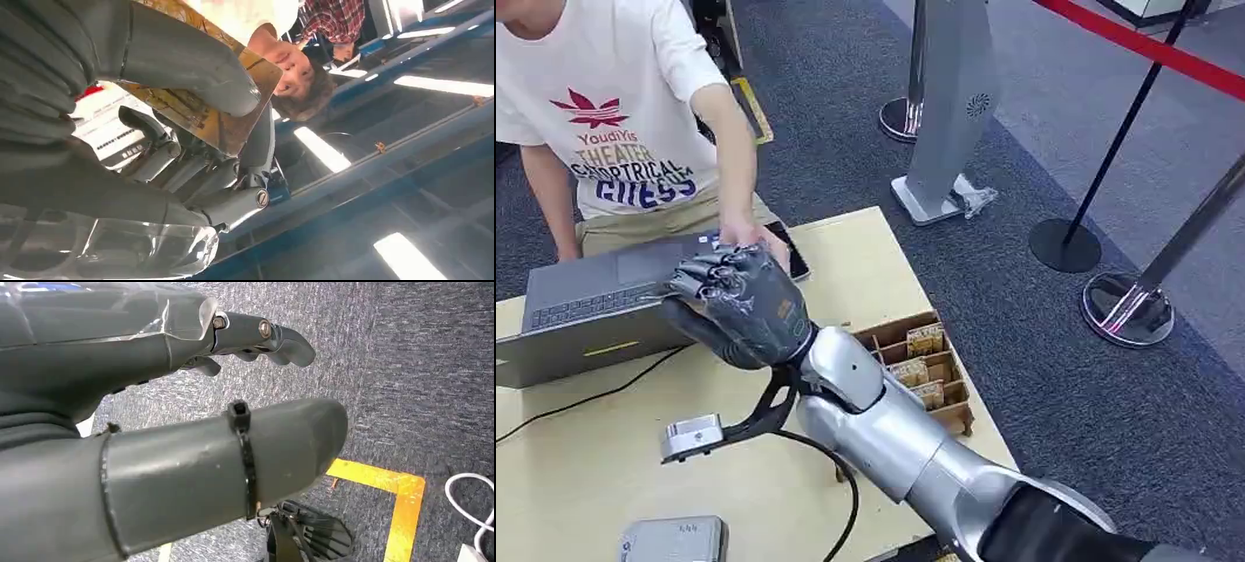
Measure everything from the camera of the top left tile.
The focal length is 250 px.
Question: I want to know how far the spot at pixel (x=227, y=21) is from the camera.
Answer: 731mm.

